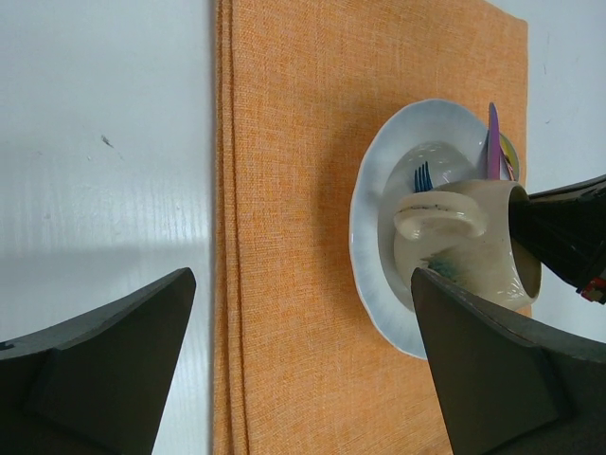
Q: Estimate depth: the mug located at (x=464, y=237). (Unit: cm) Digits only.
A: 24.3
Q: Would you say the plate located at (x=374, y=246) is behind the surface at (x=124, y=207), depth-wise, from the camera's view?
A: yes
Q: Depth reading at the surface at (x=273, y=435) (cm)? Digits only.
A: 25.0
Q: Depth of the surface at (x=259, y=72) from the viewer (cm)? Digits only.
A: 23.6
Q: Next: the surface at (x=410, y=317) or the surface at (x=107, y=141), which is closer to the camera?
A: surface at (x=107, y=141)
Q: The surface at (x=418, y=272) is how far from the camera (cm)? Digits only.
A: 14.4
